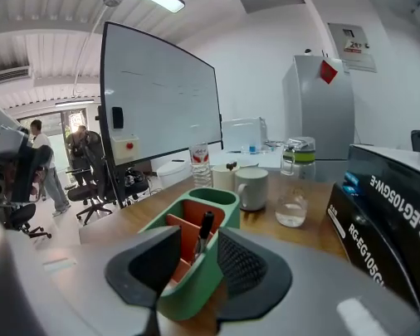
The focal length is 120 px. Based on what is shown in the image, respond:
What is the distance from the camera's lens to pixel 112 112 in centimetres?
48.9

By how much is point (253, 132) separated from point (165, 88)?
2.317 ft

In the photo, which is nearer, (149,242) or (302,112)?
(149,242)

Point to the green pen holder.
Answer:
[194, 292]

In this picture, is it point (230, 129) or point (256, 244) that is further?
point (230, 129)

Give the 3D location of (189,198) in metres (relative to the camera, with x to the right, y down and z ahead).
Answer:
(-0.032, 0.049, 0.197)

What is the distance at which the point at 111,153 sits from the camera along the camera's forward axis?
524mm

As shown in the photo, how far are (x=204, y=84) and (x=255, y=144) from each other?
0.83 metres

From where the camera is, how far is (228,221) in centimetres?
14.4

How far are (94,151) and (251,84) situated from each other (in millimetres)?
2077

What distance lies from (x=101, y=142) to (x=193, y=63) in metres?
1.34

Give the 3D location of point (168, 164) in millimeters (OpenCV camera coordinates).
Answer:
(-772, -62, 2227)

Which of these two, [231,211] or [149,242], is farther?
[231,211]

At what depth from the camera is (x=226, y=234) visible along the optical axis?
0.310 feet

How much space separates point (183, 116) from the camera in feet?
3.12

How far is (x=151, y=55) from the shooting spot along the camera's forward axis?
0.63m

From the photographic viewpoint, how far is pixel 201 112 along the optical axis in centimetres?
114.6

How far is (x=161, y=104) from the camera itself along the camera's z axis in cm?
76.0
